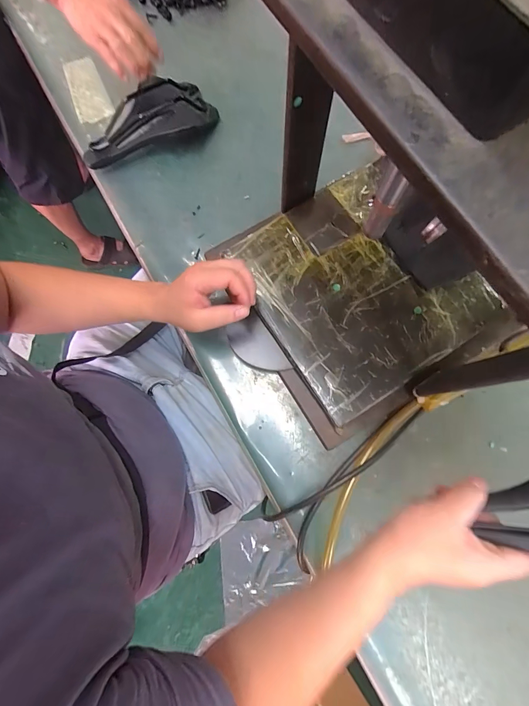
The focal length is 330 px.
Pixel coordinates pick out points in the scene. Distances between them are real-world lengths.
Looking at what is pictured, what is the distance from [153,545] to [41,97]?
976 millimetres

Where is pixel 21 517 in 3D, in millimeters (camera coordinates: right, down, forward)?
(-139, 95, 188)

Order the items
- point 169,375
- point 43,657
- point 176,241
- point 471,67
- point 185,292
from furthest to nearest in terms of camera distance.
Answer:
point 169,375 > point 176,241 > point 185,292 > point 43,657 > point 471,67

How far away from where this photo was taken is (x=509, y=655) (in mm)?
398

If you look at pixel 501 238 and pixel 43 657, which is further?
pixel 43 657

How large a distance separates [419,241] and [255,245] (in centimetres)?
24.0

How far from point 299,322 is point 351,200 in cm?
20.4

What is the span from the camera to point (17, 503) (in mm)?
192

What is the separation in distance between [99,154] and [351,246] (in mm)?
434

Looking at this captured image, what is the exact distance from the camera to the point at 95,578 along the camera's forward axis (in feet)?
0.657

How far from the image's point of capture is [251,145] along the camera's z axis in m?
0.539

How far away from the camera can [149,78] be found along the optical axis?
517 millimetres

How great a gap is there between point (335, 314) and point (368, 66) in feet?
1.102

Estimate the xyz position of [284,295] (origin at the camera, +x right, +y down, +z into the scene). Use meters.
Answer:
(0.029, -0.082, 0.466)

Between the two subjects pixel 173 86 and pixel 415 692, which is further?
pixel 173 86

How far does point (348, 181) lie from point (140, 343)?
443mm

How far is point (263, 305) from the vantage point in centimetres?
46.1

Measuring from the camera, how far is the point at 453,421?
1.523 feet

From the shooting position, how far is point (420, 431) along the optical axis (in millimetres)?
461

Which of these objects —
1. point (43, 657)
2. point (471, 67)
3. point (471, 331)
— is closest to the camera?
point (471, 67)

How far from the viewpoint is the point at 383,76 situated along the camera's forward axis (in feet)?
0.419

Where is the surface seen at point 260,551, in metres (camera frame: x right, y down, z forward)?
(-0.015, 0.676, 1.112)

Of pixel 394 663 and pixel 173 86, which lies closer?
pixel 394 663
